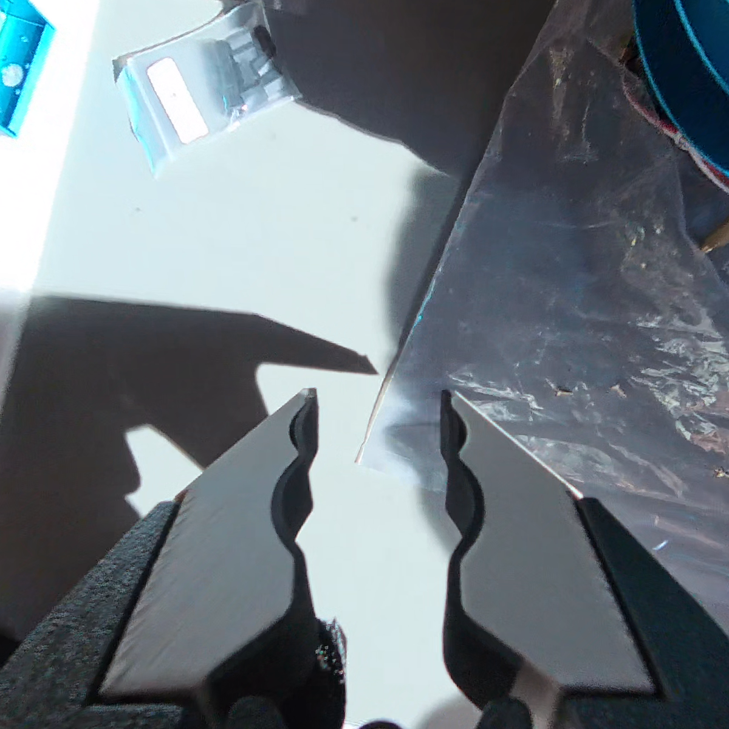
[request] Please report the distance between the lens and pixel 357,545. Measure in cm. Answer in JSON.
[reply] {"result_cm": 16.6}
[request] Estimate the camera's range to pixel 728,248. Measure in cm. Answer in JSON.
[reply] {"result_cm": 16.4}
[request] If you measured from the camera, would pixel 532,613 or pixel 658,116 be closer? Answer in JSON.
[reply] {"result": "pixel 532,613"}
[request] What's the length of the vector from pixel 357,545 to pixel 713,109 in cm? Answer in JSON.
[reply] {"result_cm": 15.7}
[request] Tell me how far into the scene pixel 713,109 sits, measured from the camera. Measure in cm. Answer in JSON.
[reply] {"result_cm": 12.5}
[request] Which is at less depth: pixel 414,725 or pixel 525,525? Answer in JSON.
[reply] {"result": "pixel 525,525"}
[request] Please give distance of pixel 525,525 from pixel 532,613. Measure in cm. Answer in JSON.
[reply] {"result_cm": 1.9}
